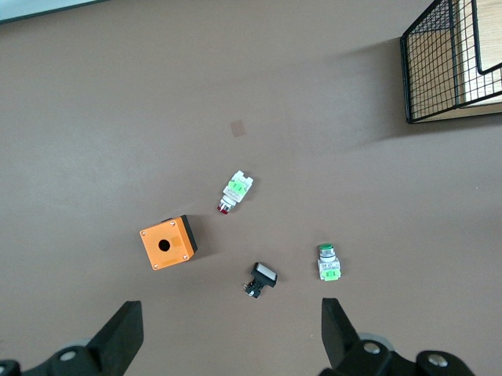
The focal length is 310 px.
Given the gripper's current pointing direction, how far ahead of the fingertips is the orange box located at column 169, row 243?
37.3 cm.

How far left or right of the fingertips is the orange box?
Left 14.0 cm.

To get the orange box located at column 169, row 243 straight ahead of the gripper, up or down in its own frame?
Down.

